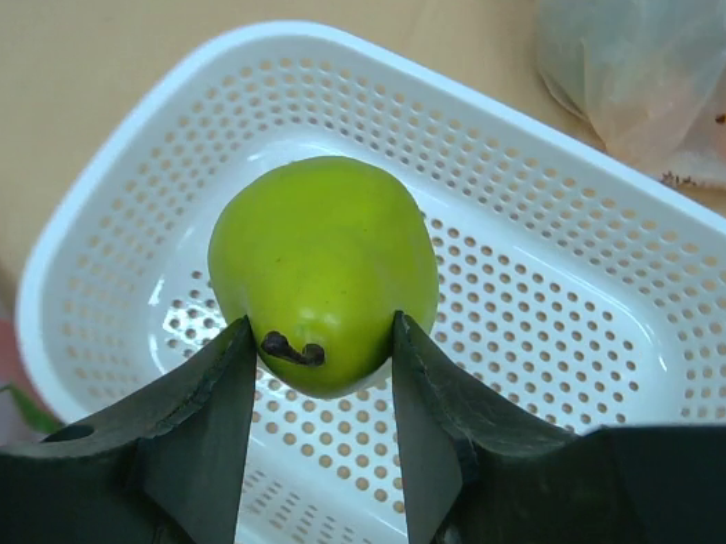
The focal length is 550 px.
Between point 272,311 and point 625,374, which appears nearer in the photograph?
point 272,311

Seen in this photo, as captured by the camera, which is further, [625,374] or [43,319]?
[625,374]

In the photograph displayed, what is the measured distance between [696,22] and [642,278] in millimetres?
137

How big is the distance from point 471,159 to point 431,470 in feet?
0.831

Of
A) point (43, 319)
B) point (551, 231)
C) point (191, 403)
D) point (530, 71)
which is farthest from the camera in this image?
point (530, 71)

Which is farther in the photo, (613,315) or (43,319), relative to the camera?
(613,315)

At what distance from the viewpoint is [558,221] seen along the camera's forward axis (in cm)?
31.2

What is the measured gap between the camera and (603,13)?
0.313 meters

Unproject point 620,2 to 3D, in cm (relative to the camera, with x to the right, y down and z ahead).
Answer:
(14.4, -15.2, 30.5)

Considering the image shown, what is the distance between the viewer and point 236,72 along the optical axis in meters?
0.299

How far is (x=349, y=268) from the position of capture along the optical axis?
0.137 meters

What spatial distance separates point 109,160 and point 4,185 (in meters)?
0.139

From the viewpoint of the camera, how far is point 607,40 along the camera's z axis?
1.031 ft

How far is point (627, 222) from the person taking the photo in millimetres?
290

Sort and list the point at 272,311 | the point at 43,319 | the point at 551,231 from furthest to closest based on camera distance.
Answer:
the point at 551,231 → the point at 43,319 → the point at 272,311

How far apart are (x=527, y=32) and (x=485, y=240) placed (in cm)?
18.0

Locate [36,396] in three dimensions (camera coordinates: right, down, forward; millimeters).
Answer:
(-187, 71, 304)

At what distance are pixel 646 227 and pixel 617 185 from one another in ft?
0.094

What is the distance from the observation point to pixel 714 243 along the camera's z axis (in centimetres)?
26.9

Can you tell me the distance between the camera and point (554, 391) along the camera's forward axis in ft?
1.052

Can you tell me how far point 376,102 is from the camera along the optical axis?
0.994 feet

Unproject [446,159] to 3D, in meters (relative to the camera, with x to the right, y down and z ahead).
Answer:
(0.047, -0.065, 0.313)

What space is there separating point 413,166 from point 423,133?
2.8 centimetres
